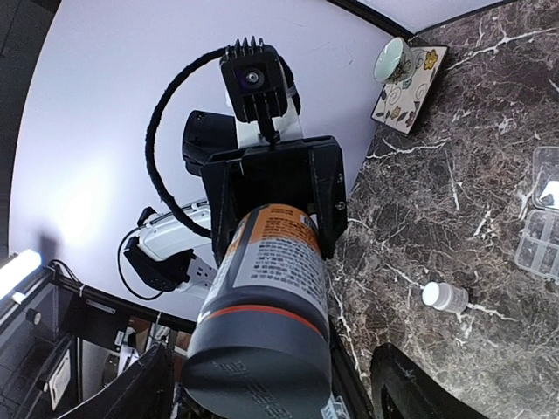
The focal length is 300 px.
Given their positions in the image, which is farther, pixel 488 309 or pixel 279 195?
pixel 488 309

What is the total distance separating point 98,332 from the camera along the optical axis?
84.3cm

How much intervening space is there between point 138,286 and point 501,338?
2.760ft

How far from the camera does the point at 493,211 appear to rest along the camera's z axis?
1.018 ft

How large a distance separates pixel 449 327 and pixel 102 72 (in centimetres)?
88.3

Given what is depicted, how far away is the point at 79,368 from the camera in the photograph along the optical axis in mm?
4312

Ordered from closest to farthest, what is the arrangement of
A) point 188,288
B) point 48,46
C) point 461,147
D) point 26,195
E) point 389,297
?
point 461,147, point 389,297, point 188,288, point 48,46, point 26,195

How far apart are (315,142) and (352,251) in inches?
18.66

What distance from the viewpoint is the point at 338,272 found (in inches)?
26.05

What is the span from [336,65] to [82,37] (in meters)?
0.678

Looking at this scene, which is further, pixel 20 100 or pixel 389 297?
pixel 20 100

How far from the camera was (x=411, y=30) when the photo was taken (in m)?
0.645

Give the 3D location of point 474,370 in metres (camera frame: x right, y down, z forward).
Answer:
(0.234, 0.184, 0.254)

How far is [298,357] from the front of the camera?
3.06 inches

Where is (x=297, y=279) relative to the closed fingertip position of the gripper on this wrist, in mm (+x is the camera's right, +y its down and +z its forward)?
(9, -26, 16)

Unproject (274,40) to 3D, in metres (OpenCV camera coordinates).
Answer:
(0.009, -0.424, 0.667)

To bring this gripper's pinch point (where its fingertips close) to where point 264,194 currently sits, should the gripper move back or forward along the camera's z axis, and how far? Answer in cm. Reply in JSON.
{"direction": "forward", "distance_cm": 12.5}

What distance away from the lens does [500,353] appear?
233mm

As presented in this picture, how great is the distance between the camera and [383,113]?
0.658m

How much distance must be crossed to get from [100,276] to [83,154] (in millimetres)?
355

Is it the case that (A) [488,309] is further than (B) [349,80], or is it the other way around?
(B) [349,80]

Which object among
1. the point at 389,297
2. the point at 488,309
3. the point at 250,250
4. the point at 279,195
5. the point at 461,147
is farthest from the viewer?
the point at 389,297

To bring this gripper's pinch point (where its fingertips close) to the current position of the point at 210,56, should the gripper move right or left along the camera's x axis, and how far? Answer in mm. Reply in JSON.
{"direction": "left", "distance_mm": 42}

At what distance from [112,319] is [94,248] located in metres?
0.299

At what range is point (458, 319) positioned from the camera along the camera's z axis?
0.311 metres

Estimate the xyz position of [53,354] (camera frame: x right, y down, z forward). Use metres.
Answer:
(-3.538, 2.351, 3.582)

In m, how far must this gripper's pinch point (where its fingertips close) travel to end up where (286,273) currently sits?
0.033
